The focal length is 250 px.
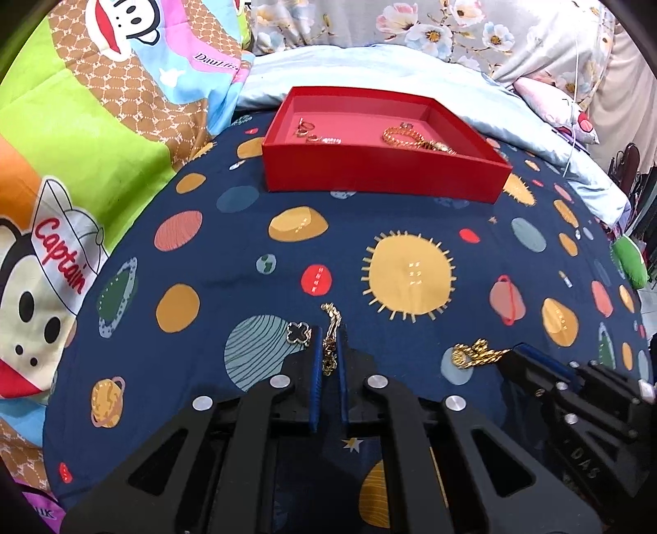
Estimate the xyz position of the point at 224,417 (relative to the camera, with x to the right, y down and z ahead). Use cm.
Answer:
(-3.1, 4.5, 6.1)

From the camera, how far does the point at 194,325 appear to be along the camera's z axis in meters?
0.140

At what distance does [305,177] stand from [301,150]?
0.091 feet

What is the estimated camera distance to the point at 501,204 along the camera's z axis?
0.754 ft

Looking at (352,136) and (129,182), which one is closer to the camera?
(129,182)

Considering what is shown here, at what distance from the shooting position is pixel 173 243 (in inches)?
7.15

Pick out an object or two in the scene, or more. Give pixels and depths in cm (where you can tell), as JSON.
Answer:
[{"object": "gold chain", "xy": [411, 140]}, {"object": "black clover charm", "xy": [297, 333], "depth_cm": 14.2}, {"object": "open red cardboard box", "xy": [382, 175], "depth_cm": 20.7}]

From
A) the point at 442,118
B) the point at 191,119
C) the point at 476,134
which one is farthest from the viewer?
the point at 442,118

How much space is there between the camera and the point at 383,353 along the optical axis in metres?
0.137

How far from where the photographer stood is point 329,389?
4.84 inches

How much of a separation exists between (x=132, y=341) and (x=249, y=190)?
0.166 metres

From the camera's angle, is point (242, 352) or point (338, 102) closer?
point (242, 352)

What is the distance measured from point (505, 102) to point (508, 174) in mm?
829

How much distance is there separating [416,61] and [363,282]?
107.7cm

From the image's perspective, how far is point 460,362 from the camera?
13.2cm

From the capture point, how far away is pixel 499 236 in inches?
7.80

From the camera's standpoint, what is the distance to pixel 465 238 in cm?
19.4

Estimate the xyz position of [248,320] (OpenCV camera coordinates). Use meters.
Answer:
(-0.049, 0.032, 0.145)
